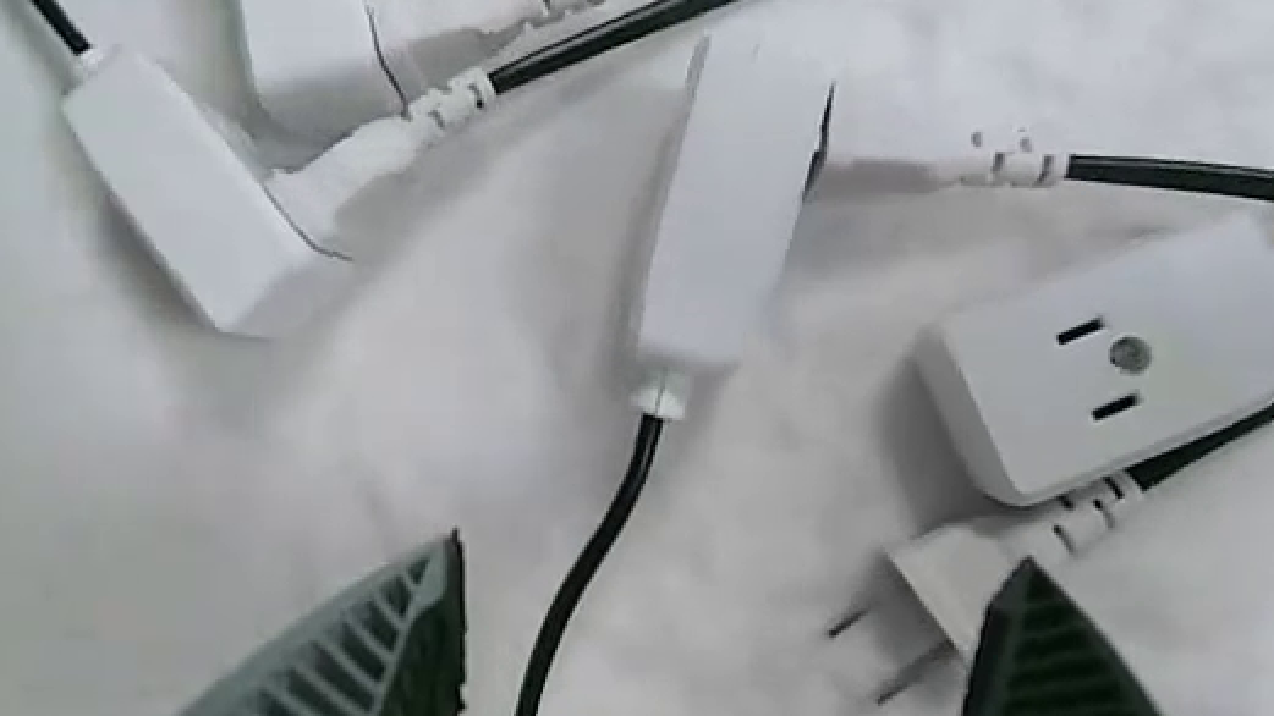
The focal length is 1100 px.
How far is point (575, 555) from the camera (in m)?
0.20
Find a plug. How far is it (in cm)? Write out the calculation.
Location: (1069, 379)
Opposite edges: (1093, 265), (1166, 449)
Span in pixels = sqrt((1166 - 1093)^2 + (449 - 265)^2) = 198 px
Actual span ≈ 2.9 cm
Depth = focal length * actual span / span in pixels = 1100 * 2.9 / 198 = 16.1 cm
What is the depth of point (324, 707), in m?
0.10
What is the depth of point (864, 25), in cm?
18.9
